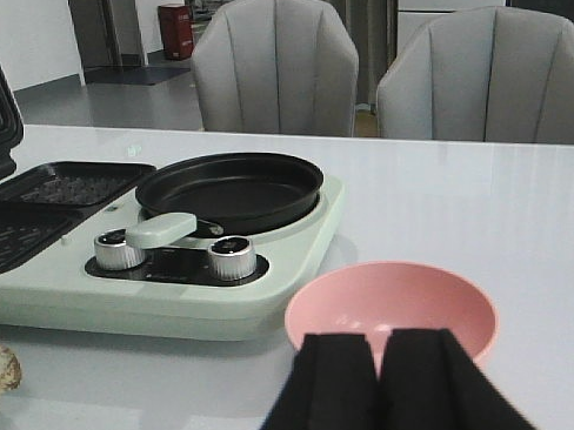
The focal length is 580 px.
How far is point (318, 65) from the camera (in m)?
1.755
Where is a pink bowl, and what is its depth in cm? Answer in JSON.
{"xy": [369, 299], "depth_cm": 41.4}
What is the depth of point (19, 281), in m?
0.406
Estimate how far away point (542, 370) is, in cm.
39.9
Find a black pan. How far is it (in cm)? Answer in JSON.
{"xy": [239, 193], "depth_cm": 55.8}
